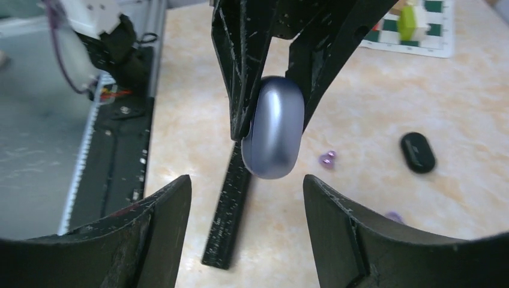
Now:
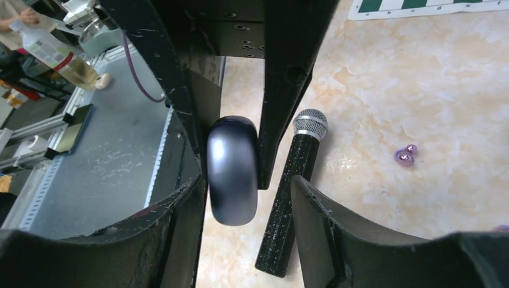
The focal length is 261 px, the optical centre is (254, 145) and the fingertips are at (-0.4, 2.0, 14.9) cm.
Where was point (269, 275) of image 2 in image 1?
[214, 269]
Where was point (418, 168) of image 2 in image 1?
[336, 170]
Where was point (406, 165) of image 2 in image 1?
[327, 168]
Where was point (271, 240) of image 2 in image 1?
[217, 236]
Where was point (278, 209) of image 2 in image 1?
[223, 208]
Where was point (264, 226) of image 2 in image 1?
[207, 224]
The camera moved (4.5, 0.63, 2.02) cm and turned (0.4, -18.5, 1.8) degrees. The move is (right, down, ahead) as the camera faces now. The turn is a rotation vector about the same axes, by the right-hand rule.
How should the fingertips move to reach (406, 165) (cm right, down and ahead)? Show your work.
In image 1: (327, 168)
Lens distortion: small, but there's too little parallax to triangulate reliably
Estimated depth ≈ 32.6 cm
Right of the camera ≈ 19.2 cm
Down from the camera ≈ 2.5 cm
Offset = (right, down, depth) - fingertips = (19.2, 2.5, 32.6) - (-0.4, 2.0, 14.9) = (19.6, 0.5, 17.7) cm
Is that point where the fingertips would close? no
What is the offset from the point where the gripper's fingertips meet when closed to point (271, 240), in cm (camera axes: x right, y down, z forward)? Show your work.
In image 1: (217, 236)
Lens distortion: small
Corrected for the turn = (217, 236) rotated by (-0.4, 18.5, -1.8) degrees = (305, 239)
Disparity in x = 305 - 271 = 34 px
Pixels from centre = 305 - 254 = 51 px
Depth = (focal length · move right - pixels from centre · move ahead) / disparity = (261 · 4.5 - 51 · 2.02) / 34 = (1174.5 - 103.02) / 34 = 1071.48 / 34 = 31.5 cm
Right of the camera = (x - centre x) · depth / focal length = (271 - 254) · 31.5 / 261 = 2.1 cm
Down from the camera = (y - centre y) · depth / focal length = (240 - 145) · 31.5 / 261 = 11.5 cm
Offset = (right, down, depth) - fingertips = (2.1, 11.5, 31.5) - (-0.4, 2.0, 14.9) = (2.5, 9.5, 16.6) cm
Is that point where the fingertips would close? no
